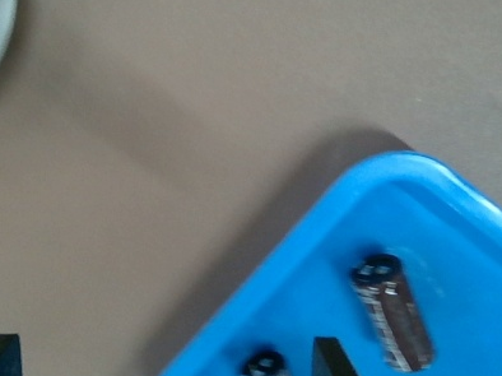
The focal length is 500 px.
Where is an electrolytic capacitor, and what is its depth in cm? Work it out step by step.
Position in the image: (379, 279)
Endpoints: (370, 256), (413, 369)
Apparent size = √((413 - 370)² + (369 - 256)²) = 121 px
Real size ≈ 6.6 cm
Distance from the camera = focal length × real size / apparent size = 500 × 6.6 / 121 = 27.3 cm
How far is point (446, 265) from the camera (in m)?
0.281
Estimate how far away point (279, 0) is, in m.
0.248
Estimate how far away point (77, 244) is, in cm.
30.1
